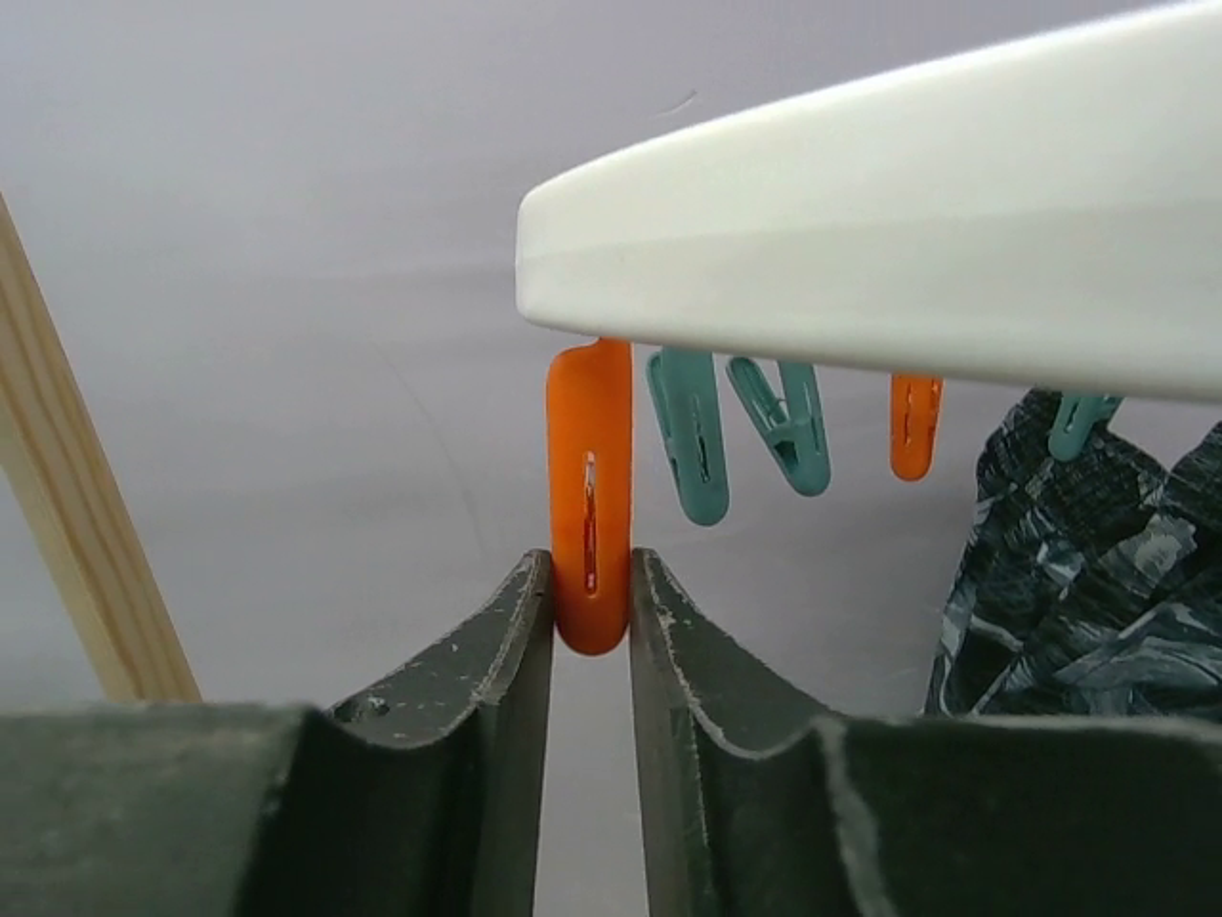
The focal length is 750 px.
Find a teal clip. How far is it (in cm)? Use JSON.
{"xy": [680, 377], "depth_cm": 20.4}
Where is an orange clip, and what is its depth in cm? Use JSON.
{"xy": [587, 377], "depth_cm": 12.7}
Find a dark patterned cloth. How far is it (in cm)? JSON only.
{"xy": [1083, 606], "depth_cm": 28.3}
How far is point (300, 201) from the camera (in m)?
0.39
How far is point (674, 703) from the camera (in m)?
0.08
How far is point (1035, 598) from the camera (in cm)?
31.2
